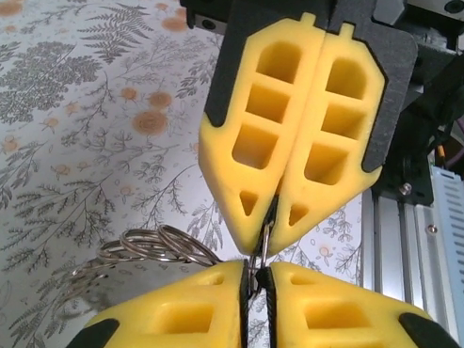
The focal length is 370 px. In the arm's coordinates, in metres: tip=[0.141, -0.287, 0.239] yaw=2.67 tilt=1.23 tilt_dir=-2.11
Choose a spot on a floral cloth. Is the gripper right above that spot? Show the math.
Floral cloth: at (80, 71)
Going straight down, the gripper lands: below the picture
Offset right in the picture: about -0.186 m
Offset up in the picture: about 0.347 m
Picture right, in the arm's axes = (cos(yaw), sin(yaw)) = (cos(2.67), sin(2.67)) = (-0.891, 0.454)
Picture up, in the arm's axes = (-sin(yaw), cos(yaw)) = (-0.454, -0.891)
Move = offset right * picture right + offset up * picture up = -0.186 * (-0.891, 0.454) + 0.347 * (-0.454, -0.891) = (0.008, -0.394) m
New position = tip + move = (0.141, -0.287) + (0.008, -0.394) = (0.149, -0.681) m
Length of the move = sqrt(0.008^2 + (-0.394)^2) = 0.394 m
Lined up (within 0.02 m)? 0.394 >= 0.02, so no
